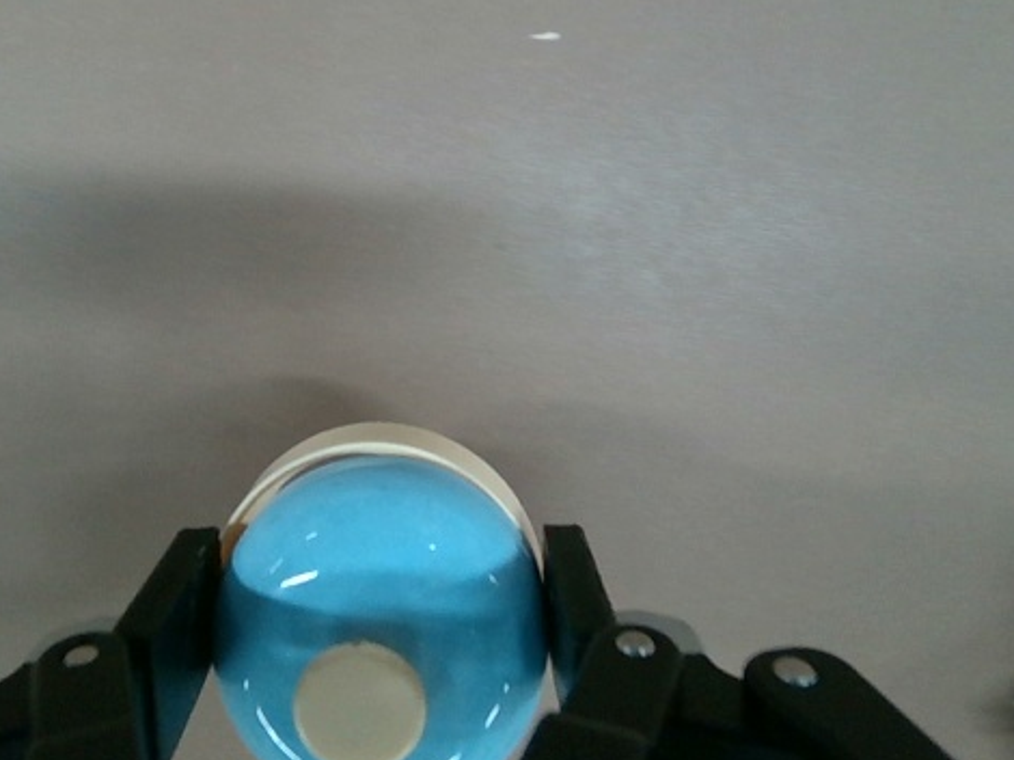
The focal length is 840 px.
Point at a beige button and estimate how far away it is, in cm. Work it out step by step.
Location: (359, 696)
Opposite edges: (294, 707), (426, 707)
Span in pixels = 426 − 294 = 132 px
Physical span ≈ 2.0 cm
Depth = focal length × physical span / span in pixels = 840 × 2.0 / 132 = 12.7 cm
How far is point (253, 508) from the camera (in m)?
0.15
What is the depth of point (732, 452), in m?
0.22
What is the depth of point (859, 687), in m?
0.10
